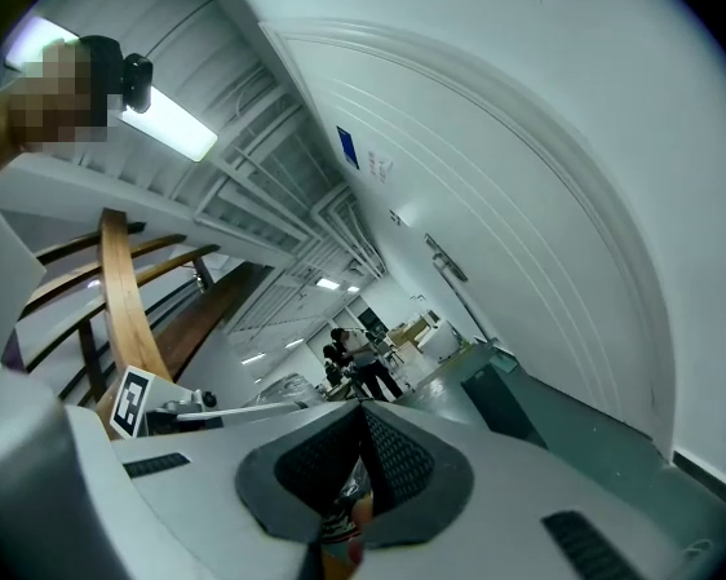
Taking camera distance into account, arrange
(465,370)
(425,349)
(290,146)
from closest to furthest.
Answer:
1. (290,146)
2. (465,370)
3. (425,349)

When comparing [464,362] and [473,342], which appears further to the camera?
[473,342]

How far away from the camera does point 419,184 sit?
754 millimetres

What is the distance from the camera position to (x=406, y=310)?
15.505ft

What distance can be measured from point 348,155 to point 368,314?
4.05m

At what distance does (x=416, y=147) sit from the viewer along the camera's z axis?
582mm

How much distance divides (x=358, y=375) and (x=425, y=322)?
2.11 m

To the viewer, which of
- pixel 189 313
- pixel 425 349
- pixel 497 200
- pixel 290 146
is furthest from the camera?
pixel 425 349

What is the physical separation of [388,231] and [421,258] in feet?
1.78

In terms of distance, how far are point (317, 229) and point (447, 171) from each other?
86.64 inches

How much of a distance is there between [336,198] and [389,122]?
159.6 cm

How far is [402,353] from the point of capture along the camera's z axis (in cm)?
455.1

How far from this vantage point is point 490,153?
365 mm

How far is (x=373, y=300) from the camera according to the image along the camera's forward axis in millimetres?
4828

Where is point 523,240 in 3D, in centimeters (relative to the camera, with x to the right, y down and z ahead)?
(46.3, -14.8, 46.5)

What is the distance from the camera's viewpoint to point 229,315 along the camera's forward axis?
2.53 m

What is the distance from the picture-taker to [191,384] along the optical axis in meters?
1.85

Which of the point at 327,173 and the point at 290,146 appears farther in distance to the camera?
the point at 327,173

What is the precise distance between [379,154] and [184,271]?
11.888ft

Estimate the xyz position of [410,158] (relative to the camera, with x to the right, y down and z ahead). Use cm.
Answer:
(17.6, -50.2, 65.9)

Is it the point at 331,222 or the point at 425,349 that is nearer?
the point at 331,222

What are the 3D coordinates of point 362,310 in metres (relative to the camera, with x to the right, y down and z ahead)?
(-0.017, 0.520, 4.875)

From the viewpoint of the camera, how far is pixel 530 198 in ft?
1.17
